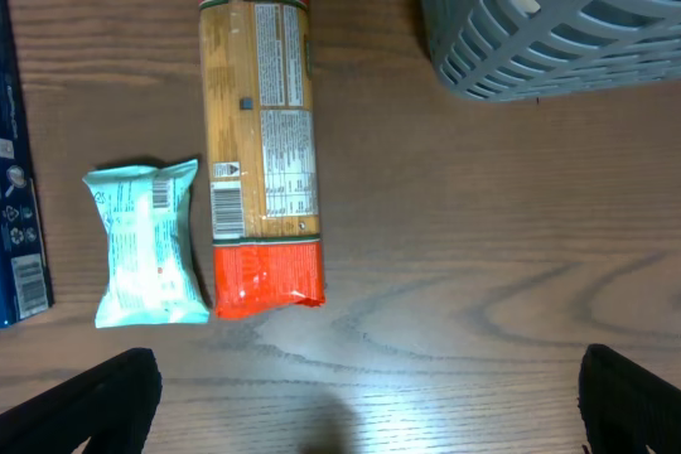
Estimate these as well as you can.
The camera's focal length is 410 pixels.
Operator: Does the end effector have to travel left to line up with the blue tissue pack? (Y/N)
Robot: Y.
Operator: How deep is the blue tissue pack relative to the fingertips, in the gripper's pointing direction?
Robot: 16.3 cm.
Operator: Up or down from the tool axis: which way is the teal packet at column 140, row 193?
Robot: Down.
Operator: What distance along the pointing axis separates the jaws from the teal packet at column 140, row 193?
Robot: 21.2 cm.
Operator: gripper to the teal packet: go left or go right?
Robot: Left.
